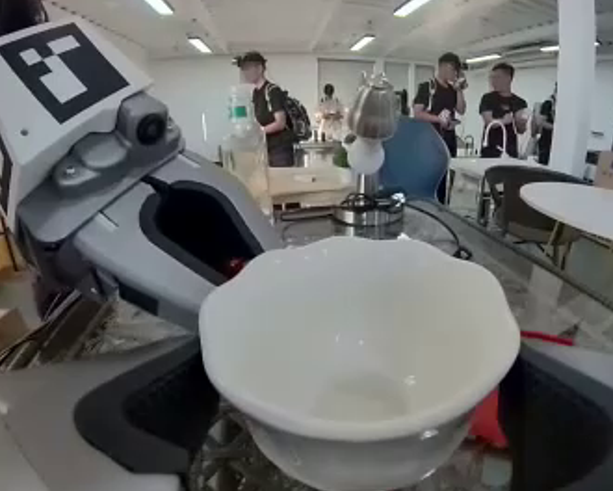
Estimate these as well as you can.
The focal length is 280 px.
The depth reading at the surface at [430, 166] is 118.1 cm.
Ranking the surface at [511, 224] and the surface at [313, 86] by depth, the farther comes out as the surface at [313, 86].
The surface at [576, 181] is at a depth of 67.0 cm.
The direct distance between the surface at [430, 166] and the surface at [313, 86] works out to 492.3 cm.
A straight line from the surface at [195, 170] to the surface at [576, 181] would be 111.1 cm long.
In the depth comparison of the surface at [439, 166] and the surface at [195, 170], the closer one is the surface at [195, 170].
